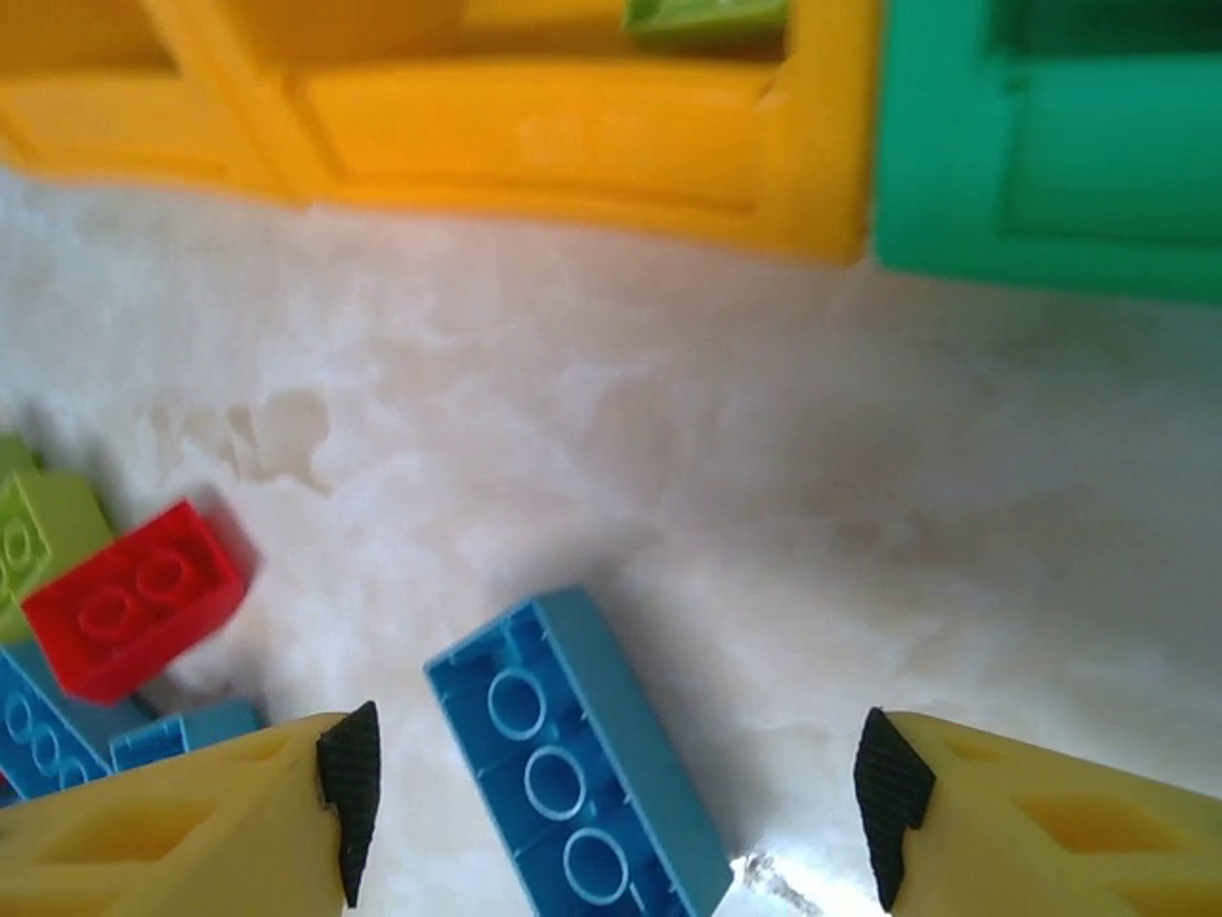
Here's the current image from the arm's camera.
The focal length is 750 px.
Sliding a ruler held flat across the picture from its top edge downward, which of the small red plastic brick near (117, 619) or the blue lego near (608, 831) does the ruler reach first? Answer in JSON.
Answer: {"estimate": "the small red plastic brick"}
Would the camera flash's light be weaker by the time it reached the blue brick near (58, 736) than at the blue lego near (608, 831)? Answer in JSON.
Answer: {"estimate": "yes"}
Is it wrong to say that the blue lego near (608, 831) sits right of the blue brick near (58, 736) from the camera's point of view? Answer in JSON.
Answer: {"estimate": "no"}
A box must be placed so both the blue brick near (58, 736) and the blue lego near (608, 831) are to its right in the image. Which one should it sit just beside, the blue lego near (608, 831) or the blue brick near (58, 736)? Answer in JSON.
Answer: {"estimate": "the blue brick"}
Which statement about distance from the camera is false: the blue lego near (608, 831) is nearer or the small red plastic brick near (117, 619) is nearer? Answer in JSON.
Answer: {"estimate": "the small red plastic brick is nearer"}
